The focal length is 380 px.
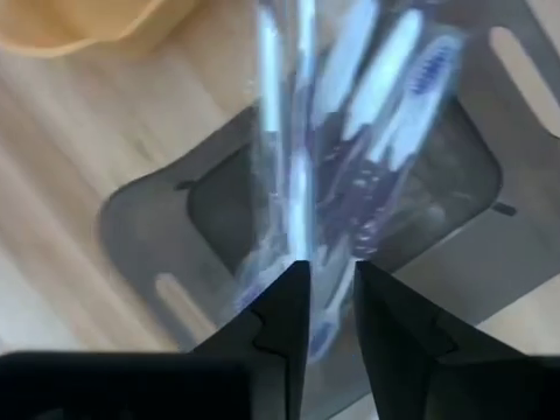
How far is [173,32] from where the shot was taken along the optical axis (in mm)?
229

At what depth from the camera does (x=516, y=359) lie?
3.9 centimetres

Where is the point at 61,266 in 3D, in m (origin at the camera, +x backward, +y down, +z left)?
(-0.259, 0.038, 0.147)

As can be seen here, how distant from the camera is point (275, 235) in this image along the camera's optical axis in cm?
18.3

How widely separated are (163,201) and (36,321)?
0.127 m

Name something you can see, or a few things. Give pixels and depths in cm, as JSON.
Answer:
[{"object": "grey bin", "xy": [554, 200], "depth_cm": 21.1}, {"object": "wrapped toothbrush", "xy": [278, 139], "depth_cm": 16.5}]

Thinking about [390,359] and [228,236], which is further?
[228,236]

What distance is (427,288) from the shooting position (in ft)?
0.778

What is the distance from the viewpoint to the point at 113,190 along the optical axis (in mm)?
247

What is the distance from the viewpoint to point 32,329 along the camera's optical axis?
0.879 feet

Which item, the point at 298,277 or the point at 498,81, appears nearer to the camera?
the point at 298,277

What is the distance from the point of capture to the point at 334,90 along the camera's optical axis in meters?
0.158

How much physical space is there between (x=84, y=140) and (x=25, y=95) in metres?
0.046

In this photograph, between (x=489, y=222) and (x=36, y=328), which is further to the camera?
(x=36, y=328)

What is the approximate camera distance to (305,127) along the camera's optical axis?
0.531 feet

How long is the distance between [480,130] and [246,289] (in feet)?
0.543

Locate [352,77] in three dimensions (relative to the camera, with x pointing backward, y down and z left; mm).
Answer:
(-158, -56, -31)

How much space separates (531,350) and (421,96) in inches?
7.60
